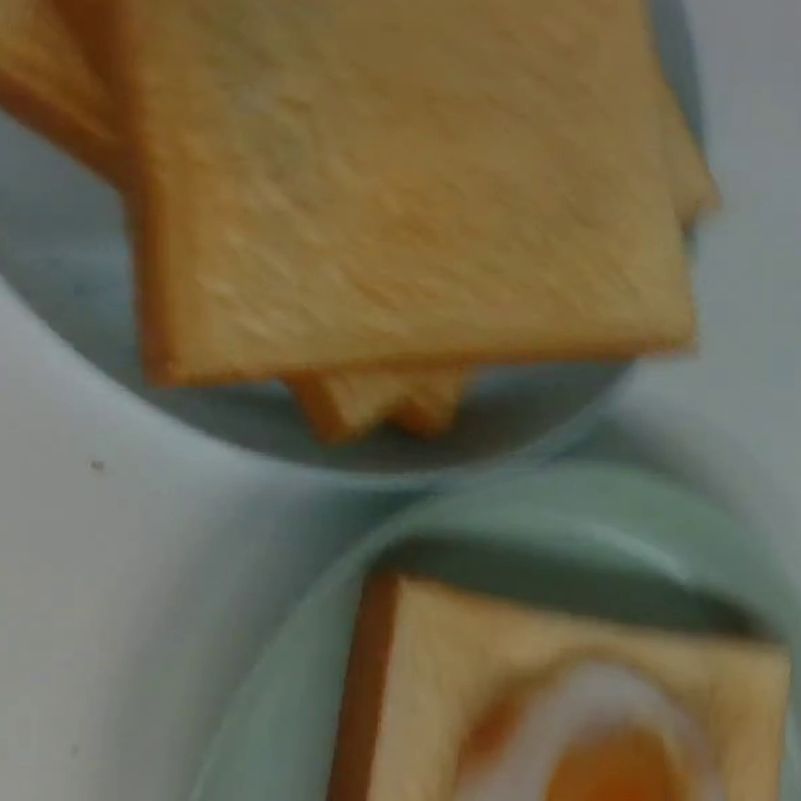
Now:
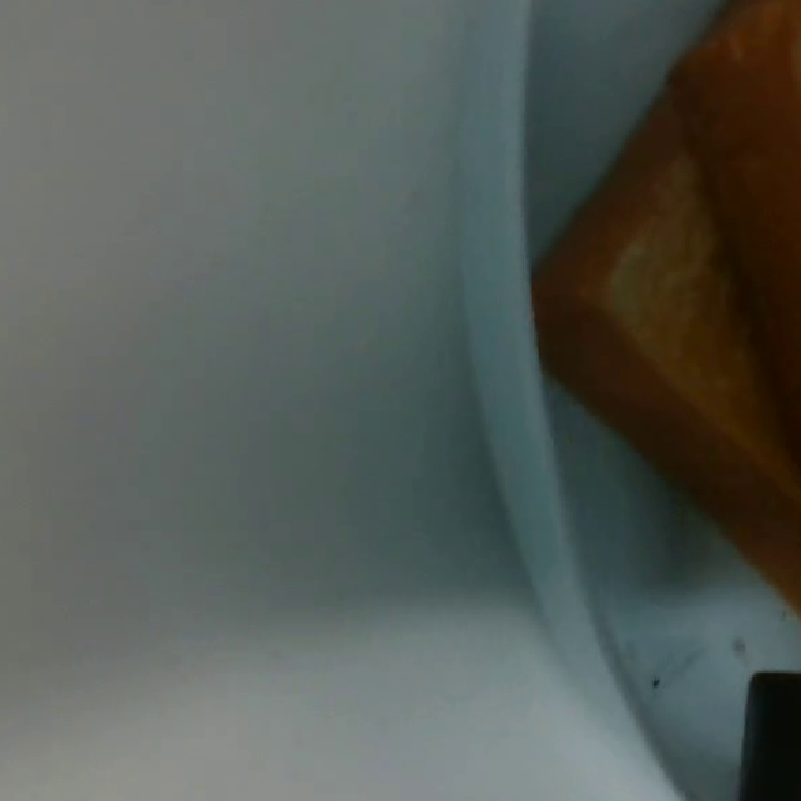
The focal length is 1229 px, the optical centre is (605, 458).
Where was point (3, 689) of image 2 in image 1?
out of view
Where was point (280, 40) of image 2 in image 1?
out of view
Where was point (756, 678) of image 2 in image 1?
on the gripper
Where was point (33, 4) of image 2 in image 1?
out of view
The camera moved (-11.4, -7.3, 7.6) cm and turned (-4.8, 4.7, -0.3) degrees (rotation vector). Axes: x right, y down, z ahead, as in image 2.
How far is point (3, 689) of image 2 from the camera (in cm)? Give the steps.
Same point in image 1: out of view, so can't triangulate
Depth ~ 10.3 cm
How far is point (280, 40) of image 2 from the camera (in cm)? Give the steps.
Same point in image 1: out of view, so can't triangulate
Depth ~ 12.4 cm
